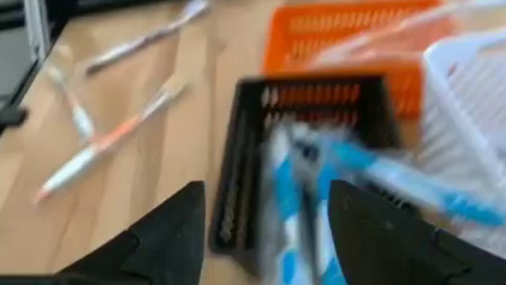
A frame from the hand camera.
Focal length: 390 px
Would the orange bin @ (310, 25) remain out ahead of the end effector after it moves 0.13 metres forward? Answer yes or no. yes
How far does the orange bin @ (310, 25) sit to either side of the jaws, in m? right: 0.070 metres
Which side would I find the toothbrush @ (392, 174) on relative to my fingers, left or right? right
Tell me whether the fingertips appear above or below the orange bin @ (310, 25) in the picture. below
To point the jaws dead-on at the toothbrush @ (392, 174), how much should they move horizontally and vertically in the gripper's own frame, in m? right: 0.079 metres; down: 0.042 metres
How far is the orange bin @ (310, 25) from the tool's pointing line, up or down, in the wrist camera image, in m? up: 0.016 metres
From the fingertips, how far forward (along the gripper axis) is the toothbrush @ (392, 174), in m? 0.093 metres
